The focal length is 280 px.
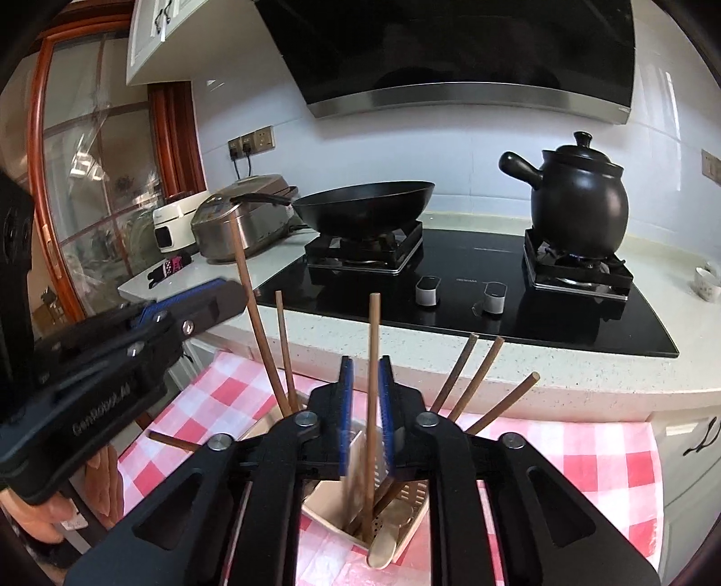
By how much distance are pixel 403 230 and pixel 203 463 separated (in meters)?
0.562

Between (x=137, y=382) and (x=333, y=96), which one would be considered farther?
(x=333, y=96)

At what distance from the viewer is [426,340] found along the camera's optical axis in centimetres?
36.1

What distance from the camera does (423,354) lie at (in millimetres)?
339

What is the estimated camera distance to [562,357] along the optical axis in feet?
0.929

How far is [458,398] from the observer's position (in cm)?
32.0

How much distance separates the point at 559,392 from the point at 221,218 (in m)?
0.805

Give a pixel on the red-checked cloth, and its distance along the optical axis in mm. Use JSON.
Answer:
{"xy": [563, 455], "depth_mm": 246}

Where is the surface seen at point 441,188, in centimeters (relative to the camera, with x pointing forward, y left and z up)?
(75.8, -23.5, 32.6)

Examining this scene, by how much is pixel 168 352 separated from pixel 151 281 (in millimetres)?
864

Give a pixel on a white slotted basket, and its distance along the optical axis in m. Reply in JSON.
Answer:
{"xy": [326, 503], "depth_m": 0.169}

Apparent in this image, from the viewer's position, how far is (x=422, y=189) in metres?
0.462

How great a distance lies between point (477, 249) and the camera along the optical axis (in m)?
0.592

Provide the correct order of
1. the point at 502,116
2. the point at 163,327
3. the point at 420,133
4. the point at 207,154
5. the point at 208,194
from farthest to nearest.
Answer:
the point at 207,154, the point at 208,194, the point at 420,133, the point at 502,116, the point at 163,327

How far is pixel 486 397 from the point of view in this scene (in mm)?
296

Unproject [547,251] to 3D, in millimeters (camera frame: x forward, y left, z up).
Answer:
(406, -326, 82)

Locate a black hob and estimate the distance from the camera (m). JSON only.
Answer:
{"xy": [563, 324], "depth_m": 0.332}

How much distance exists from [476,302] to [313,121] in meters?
0.792

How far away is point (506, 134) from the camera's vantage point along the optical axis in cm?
59.5

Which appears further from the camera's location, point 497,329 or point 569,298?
point 569,298
